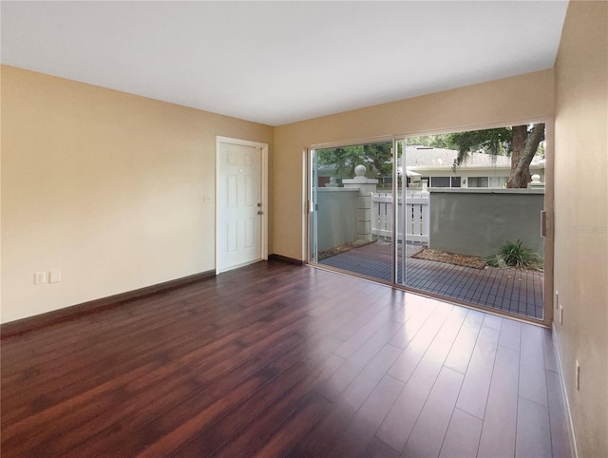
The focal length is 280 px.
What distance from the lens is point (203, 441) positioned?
1.44 meters

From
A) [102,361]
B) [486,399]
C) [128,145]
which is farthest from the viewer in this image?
[128,145]

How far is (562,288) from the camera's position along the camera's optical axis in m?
2.08

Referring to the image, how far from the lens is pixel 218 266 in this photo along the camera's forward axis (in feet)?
14.6

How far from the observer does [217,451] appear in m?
1.38

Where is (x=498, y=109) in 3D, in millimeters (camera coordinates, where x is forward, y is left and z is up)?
(2896, -2003, 1229)

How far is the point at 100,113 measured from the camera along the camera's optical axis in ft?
10.1

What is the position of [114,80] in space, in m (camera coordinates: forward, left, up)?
(2.93, 1.97, 1.55)

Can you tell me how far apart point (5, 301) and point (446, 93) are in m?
4.95

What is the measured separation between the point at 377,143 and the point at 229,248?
9.22ft

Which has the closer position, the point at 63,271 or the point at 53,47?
the point at 53,47

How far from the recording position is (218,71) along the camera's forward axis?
2.74 metres

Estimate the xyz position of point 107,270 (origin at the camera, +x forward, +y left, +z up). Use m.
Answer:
(3.24, 2.26, -0.48)

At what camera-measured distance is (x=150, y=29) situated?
80.6 inches

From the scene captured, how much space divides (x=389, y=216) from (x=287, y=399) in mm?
3353

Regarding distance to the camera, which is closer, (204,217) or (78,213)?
(78,213)

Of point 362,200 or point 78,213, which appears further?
point 362,200

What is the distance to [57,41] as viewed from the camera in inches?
86.0

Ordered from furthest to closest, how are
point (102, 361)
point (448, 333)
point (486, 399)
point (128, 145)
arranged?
point (128, 145) → point (448, 333) → point (102, 361) → point (486, 399)

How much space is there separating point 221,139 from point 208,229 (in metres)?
1.40

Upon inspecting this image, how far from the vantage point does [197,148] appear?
399 cm

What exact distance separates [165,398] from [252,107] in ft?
11.5

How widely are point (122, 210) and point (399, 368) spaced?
334 centimetres
